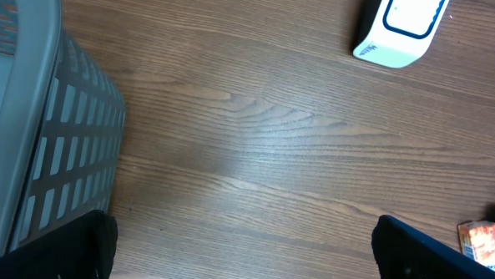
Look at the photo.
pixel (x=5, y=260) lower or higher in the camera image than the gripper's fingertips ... lower
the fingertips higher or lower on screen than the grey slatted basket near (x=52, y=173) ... lower
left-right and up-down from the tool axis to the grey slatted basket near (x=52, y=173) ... 5.0 in to the left, 1.3 in down
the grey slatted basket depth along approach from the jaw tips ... 3.1 in
